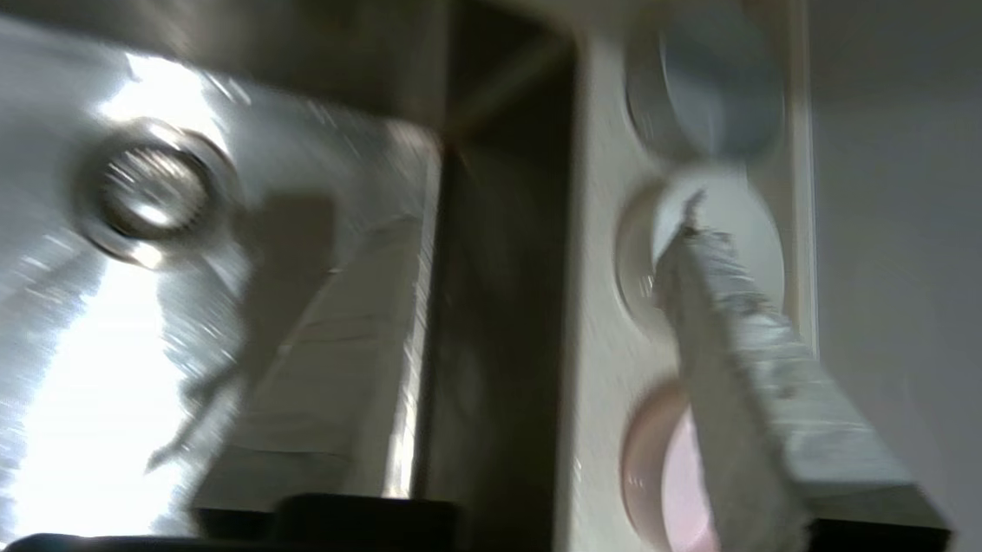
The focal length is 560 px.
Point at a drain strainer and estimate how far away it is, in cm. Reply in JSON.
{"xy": [157, 190], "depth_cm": 46.2}
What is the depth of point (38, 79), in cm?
43.0
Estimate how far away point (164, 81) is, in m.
0.472
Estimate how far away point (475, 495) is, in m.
0.430
